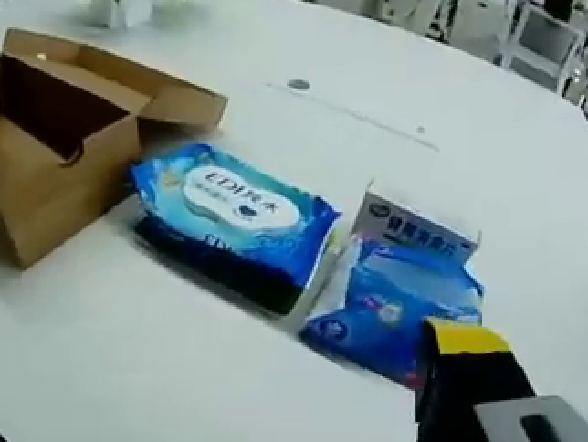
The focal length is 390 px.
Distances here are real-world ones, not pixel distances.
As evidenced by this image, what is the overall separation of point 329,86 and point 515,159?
344 mm

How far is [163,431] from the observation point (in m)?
0.223

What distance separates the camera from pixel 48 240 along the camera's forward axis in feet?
0.934

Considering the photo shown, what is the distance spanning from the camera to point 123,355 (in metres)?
0.254

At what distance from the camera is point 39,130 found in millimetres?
404

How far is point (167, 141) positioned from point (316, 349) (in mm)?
300

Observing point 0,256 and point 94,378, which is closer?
point 94,378

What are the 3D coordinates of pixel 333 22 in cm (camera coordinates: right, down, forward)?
(12.4, -50.0, 90.3)

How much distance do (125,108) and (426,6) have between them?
2.736 m

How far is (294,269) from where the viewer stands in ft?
0.934

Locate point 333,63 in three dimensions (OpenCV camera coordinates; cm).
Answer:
(8.6, -29.8, 69.9)

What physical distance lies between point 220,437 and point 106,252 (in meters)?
0.189

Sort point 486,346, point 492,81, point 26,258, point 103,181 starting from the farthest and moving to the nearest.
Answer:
point 492,81 > point 103,181 > point 26,258 > point 486,346

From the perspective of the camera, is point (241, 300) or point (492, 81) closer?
point (241, 300)

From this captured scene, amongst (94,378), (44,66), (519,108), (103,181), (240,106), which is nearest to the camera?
(94,378)

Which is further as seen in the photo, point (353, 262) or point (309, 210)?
point (309, 210)

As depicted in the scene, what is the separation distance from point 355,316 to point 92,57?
1.755 feet

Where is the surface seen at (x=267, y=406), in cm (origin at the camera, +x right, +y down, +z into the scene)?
(-1.1, 13.3, 25.4)

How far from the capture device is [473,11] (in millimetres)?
2379

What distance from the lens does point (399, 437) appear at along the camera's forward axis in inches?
9.86

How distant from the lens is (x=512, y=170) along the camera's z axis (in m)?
0.534

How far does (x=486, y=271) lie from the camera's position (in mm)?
383

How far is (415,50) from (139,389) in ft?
2.986
